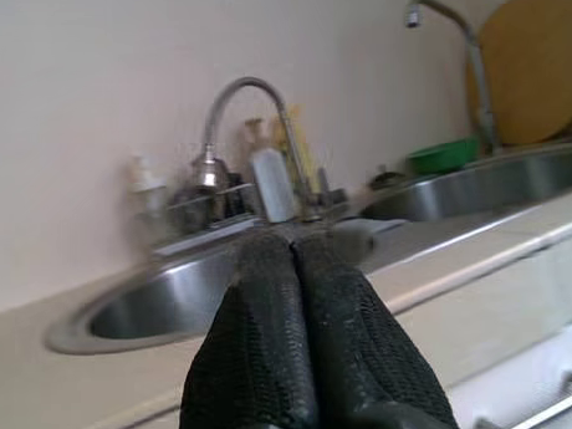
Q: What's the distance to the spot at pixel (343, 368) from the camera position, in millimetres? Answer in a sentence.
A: The range from the camera to the spot at pixel (343, 368) is 63 mm.
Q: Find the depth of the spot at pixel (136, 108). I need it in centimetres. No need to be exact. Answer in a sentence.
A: Along the camera's viewing axis, the spot at pixel (136, 108) is 85 cm out.
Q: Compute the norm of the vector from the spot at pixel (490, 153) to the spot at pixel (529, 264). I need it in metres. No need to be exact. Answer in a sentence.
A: The Euclidean distance from the spot at pixel (490, 153) to the spot at pixel (529, 264) measures 0.66 m.
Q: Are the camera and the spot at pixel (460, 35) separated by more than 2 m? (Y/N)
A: N
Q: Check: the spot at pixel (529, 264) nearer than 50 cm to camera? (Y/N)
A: Y
